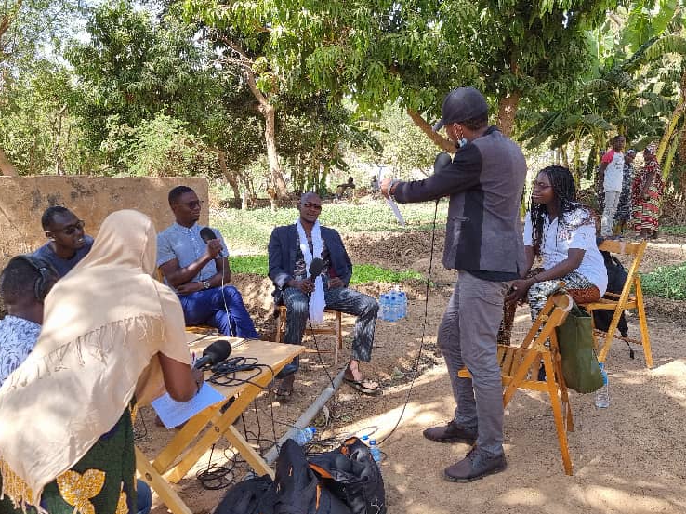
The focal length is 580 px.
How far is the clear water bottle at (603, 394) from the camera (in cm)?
411.3
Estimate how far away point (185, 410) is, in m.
2.652
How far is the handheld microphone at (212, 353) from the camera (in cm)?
311.7
